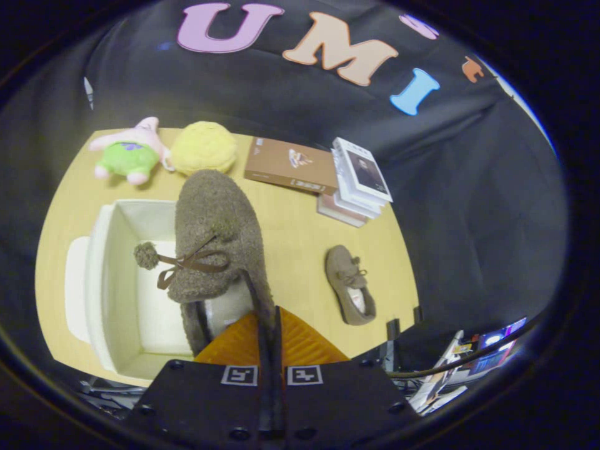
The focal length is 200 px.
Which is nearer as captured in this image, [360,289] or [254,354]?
[254,354]

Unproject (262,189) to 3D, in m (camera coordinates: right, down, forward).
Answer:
(-0.098, -0.112, 0.538)

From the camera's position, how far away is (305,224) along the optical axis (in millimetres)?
545

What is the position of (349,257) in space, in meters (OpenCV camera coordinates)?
(0.120, 0.088, 0.476)

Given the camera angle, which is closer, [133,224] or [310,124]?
[133,224]

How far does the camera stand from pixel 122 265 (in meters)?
0.22

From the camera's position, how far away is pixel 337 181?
0.58 meters

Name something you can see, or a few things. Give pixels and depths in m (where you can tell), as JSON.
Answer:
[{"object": "fuzzy brown shoe", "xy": [219, 237], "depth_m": 0.125}, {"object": "yellow plush", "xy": [203, 147], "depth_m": 0.394}, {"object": "brown book", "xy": [290, 165], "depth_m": 0.553}, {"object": "open white storage box", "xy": [119, 275], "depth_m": 0.206}, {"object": "box lid", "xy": [75, 287]}, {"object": "pink-and-green plush", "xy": [131, 153], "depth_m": 0.303}]

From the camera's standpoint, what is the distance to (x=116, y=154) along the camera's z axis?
0.28 metres

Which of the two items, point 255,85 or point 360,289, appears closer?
point 360,289

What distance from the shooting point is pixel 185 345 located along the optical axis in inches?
10.37

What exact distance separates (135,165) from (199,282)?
0.40 meters

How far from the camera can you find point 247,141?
614mm

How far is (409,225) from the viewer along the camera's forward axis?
3.647 ft

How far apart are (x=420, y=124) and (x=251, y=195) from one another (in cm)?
91.3

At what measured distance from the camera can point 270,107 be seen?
2.162 feet

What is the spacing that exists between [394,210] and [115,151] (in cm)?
135.8

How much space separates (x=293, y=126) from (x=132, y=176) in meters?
0.67
